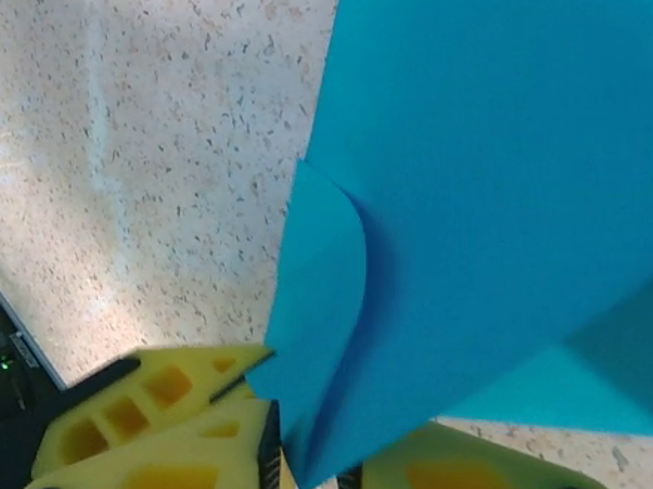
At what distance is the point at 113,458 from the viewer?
70mm

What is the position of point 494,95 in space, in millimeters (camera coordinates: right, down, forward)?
(30, -27, 105)

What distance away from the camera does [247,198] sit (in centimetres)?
16.6

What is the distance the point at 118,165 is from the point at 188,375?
111mm

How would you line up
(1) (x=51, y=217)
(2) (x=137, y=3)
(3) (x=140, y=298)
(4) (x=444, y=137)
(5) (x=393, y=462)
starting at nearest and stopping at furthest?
(5) (x=393, y=462) → (4) (x=444, y=137) → (2) (x=137, y=3) → (3) (x=140, y=298) → (1) (x=51, y=217)

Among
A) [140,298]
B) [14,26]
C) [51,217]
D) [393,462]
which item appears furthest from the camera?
[51,217]

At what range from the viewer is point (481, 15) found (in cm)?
10.2

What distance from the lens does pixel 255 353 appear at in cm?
14.8

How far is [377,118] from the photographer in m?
0.124

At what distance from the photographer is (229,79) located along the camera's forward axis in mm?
156

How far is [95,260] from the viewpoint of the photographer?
0.270 meters

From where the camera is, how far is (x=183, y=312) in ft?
0.712

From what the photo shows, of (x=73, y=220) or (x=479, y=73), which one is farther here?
(x=73, y=220)

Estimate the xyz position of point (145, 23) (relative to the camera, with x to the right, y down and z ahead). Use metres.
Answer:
(-0.058, -0.071, 0.179)

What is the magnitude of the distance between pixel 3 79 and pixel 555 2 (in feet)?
0.985

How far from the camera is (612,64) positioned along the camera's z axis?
9.0 cm

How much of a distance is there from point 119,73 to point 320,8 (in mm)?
106

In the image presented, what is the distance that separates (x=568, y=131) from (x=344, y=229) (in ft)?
0.184

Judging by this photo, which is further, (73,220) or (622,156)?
(73,220)

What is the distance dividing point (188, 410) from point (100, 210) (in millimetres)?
140

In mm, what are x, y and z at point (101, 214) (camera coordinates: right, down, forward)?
(-98, -13, 249)
